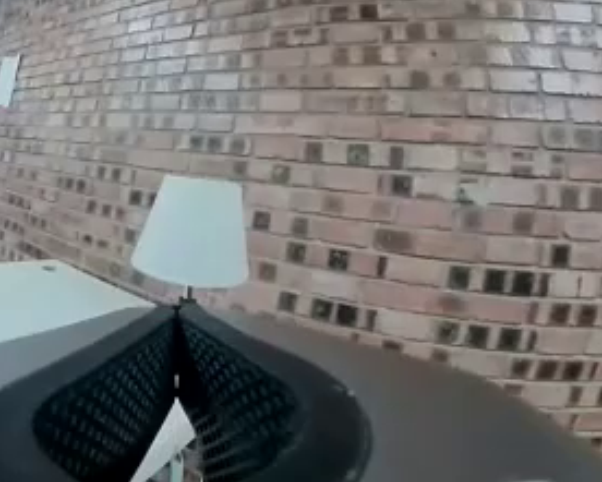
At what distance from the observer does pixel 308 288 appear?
2.689 feet

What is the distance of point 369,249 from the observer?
78.6 cm

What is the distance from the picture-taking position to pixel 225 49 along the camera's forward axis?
2.673 feet

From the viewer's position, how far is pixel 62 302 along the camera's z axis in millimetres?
706

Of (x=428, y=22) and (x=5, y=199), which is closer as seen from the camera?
(x=428, y=22)

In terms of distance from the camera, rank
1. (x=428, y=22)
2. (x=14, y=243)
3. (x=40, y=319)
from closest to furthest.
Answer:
1. (x=40, y=319)
2. (x=428, y=22)
3. (x=14, y=243)

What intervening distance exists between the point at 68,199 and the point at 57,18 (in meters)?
0.892

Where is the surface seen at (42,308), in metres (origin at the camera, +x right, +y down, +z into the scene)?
(-0.584, 0.201, 0.636)

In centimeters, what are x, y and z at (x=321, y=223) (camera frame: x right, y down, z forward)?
(4.8, -4.0, 80.2)

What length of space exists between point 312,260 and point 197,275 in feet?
1.169

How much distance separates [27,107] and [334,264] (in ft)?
4.592

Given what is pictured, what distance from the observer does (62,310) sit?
2.194ft

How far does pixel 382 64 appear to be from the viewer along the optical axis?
0.744m

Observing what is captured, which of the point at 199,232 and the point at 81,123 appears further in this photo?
the point at 81,123

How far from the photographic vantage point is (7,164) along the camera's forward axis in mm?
1048

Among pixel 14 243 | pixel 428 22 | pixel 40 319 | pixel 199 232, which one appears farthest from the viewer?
pixel 14 243

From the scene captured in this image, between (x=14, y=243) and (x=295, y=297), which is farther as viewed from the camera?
(x=14, y=243)

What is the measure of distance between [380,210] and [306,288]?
24.5 cm

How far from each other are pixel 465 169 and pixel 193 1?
0.910 metres

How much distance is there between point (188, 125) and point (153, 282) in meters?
0.474

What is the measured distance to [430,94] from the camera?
0.732 meters

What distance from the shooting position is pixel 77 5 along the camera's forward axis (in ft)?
3.031

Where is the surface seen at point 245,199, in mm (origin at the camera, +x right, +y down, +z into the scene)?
(-138, -103, 836)
